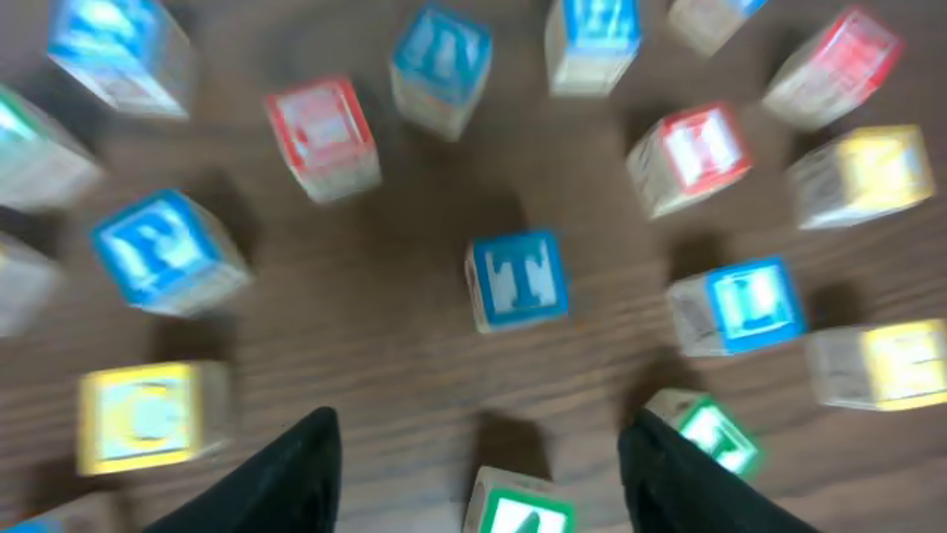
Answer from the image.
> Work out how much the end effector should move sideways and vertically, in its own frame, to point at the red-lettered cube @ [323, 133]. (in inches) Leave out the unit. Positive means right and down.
[-2.1, -1.6]
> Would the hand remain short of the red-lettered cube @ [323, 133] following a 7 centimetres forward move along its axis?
Yes.
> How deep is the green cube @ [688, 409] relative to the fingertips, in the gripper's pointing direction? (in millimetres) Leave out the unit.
59
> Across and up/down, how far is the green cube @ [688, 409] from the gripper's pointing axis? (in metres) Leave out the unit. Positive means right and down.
[0.075, 0.047]
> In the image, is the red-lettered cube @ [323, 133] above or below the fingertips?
Above.
